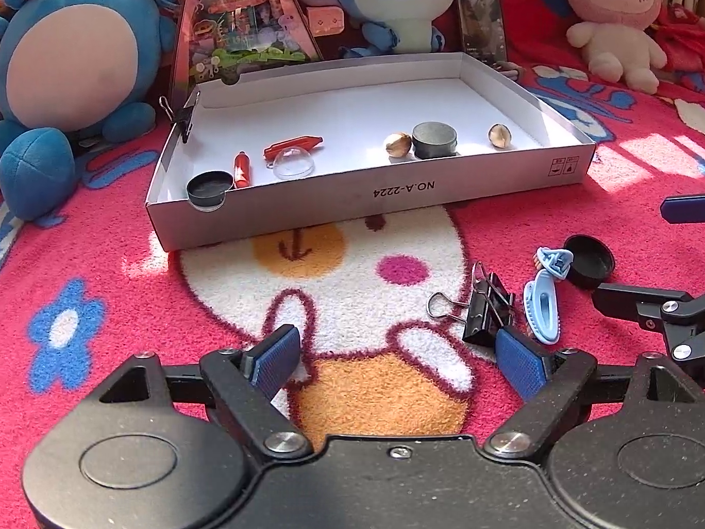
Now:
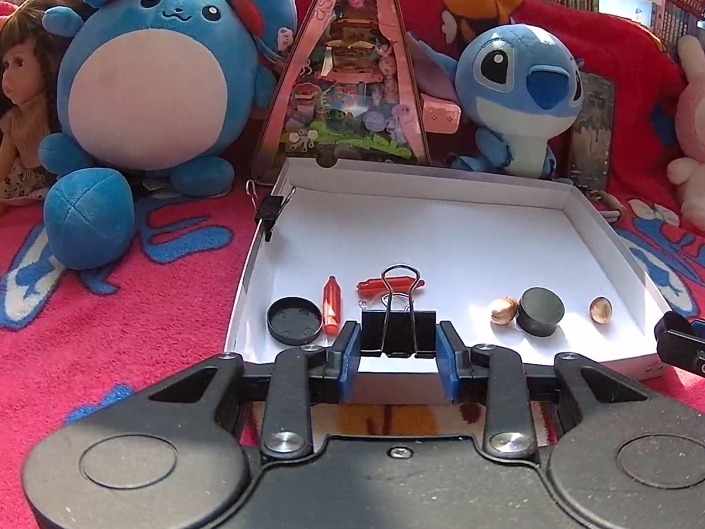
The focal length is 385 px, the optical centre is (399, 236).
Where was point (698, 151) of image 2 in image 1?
[593, 12]
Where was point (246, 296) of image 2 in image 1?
[165, 174]
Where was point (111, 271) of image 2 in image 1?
[59, 208]
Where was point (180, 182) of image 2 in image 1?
[110, 132]
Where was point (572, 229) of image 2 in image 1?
[469, 88]
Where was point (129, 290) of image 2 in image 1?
[75, 214]
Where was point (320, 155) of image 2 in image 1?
[226, 78]
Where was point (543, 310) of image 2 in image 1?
[435, 136]
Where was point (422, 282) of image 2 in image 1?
[321, 139]
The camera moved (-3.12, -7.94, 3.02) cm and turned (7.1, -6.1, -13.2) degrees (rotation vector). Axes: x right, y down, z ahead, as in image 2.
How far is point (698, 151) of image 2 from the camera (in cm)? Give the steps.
Same point in image 1: (593, 12)
Lens distortion: too large to triangulate
Estimated depth ≈ 43.8 cm
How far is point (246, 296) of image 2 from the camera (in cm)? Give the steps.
Same point in image 1: (165, 174)
Lens distortion: too large to triangulate
Estimated depth ≈ 20.8 cm
